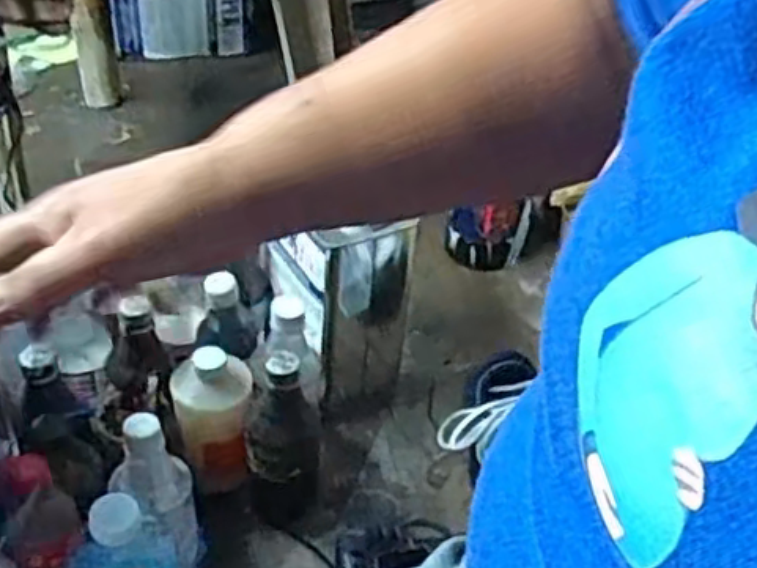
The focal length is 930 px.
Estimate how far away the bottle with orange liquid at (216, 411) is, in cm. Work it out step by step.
Edges: (215, 346), (204, 493)
Real size ≈ 13.7 cm
Size in pixels = √((215 - 204)² + (493 - 346)²) = 147 px
Depth = focal length × real size / size in pixels = 930 × 13.7 / 147 = 86.7 cm
